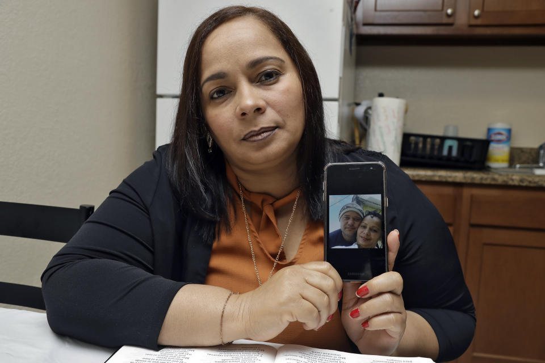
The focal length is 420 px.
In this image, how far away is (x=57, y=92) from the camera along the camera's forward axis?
4.24ft

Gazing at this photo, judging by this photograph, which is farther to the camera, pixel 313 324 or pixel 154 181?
pixel 154 181

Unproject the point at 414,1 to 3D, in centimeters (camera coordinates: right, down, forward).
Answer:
(69, -88, 205)

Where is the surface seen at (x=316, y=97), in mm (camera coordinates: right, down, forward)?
(90, -173, 863)

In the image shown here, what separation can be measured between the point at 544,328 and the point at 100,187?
1872mm

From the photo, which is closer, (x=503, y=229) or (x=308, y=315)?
(x=308, y=315)

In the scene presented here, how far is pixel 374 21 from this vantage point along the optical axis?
211cm

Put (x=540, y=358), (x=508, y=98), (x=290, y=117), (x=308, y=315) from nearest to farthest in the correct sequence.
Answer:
(x=308, y=315) < (x=290, y=117) < (x=540, y=358) < (x=508, y=98)

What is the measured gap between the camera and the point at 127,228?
28.6 inches

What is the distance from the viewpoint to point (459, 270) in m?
0.76

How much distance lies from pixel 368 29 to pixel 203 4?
0.89 meters

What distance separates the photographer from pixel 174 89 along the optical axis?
175cm

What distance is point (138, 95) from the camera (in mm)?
1785

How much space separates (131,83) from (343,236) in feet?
4.66

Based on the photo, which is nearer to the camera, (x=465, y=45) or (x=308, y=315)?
(x=308, y=315)

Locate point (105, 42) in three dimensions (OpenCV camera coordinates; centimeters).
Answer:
(-61, -51, 153)

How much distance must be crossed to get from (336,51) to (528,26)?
107cm

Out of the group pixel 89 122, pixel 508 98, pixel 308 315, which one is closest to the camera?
pixel 308 315

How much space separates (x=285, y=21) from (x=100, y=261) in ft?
4.18

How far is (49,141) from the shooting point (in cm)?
126

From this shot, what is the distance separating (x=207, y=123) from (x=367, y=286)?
48 centimetres

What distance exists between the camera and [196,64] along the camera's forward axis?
0.81 meters

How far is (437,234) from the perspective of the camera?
0.77 meters
